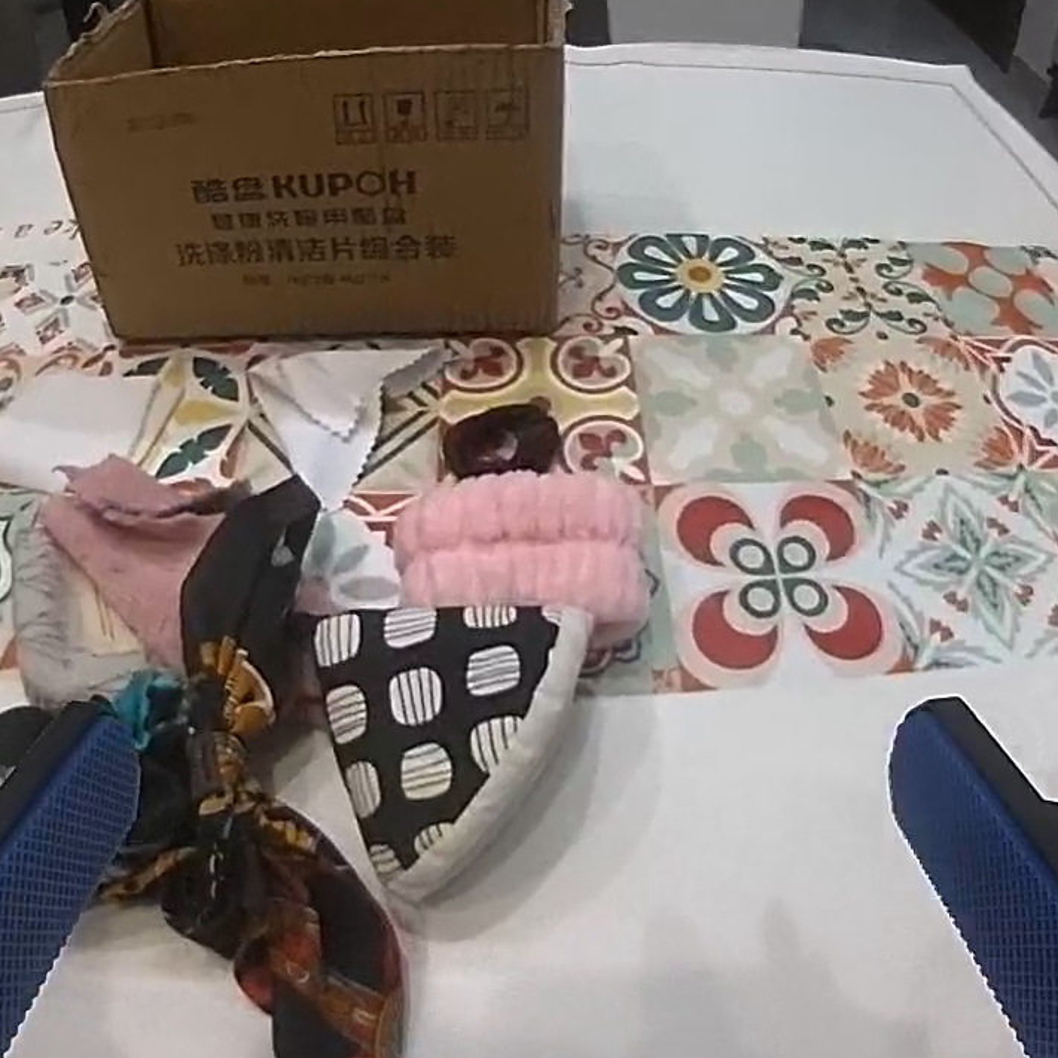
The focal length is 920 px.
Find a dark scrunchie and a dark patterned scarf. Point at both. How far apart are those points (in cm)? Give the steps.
Dark scrunchie: at (494, 442), depth ≈ 39.4 cm
Dark patterned scarf: at (293, 918), depth ≈ 24.2 cm
Gap in the image plane ≈ 15.3 cm
Depth gap = 39.4 - 24.2 = 15.2 cm
Total distance = √(gap in the image plane² + depth gap²) = √(15.3² + 15.2²) = 21.6 cm
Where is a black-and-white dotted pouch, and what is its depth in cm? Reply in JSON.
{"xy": [442, 740], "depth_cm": 24.9}
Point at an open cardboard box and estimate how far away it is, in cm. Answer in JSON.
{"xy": [338, 159], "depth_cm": 37.3}
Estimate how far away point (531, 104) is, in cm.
35.6
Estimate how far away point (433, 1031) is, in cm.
23.2
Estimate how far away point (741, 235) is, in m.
0.515
